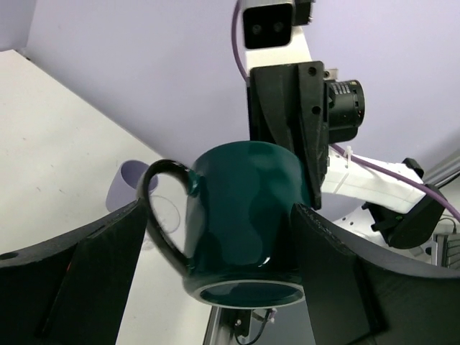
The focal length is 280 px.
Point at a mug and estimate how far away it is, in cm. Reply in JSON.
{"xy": [237, 264], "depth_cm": 13.4}
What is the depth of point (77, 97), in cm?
70.8
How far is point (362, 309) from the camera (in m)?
0.069
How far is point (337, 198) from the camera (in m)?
0.805
